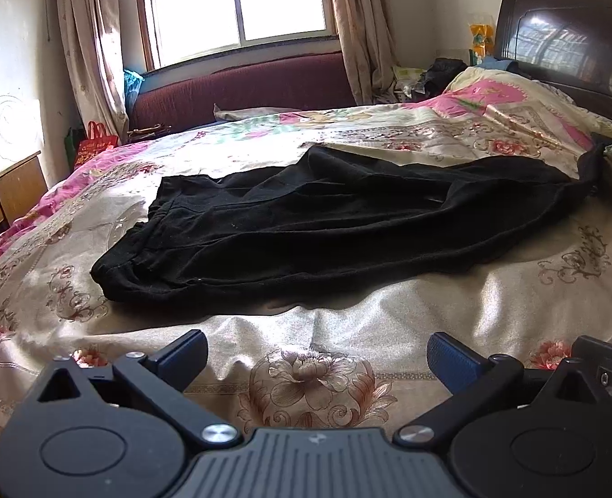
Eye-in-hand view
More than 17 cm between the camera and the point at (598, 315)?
Yes

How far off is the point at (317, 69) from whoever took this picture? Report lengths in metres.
That's 2.046 m.

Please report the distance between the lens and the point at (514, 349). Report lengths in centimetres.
The camera is 22.3 cm from the point at (514, 349).

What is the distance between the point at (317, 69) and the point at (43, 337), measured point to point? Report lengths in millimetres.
Approximately 2213 mm.

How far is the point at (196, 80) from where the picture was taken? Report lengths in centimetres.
Close to 204.0 cm.

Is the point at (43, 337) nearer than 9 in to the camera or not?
No

